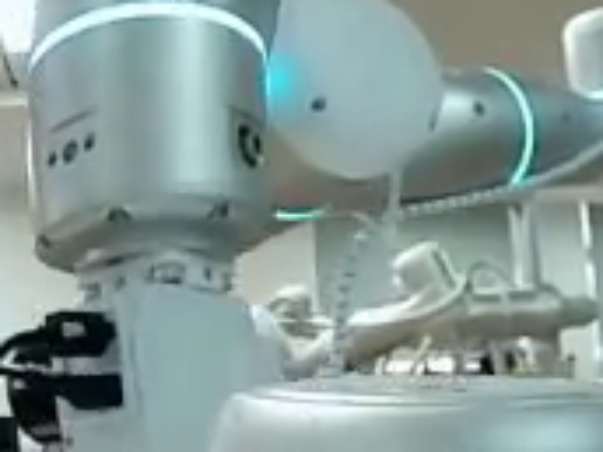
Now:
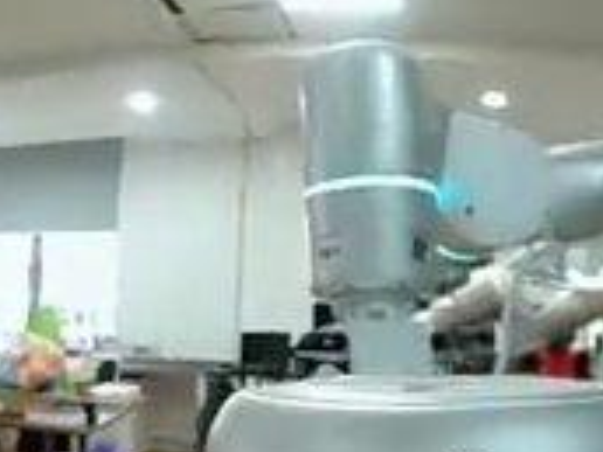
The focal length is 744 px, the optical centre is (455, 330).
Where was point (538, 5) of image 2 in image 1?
hidden
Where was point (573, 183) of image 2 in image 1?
[439, 109]
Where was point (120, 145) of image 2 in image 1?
out of view
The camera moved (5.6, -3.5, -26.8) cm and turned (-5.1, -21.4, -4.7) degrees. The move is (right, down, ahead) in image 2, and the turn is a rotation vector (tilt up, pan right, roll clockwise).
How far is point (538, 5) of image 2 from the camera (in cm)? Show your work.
In image 1: hidden, so can't triangulate
Depth ≈ 341.7 cm
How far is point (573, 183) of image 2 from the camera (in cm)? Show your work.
In image 1: (439, 109)
Lens distortion: too large to triangulate
Depth ≈ 67.8 cm
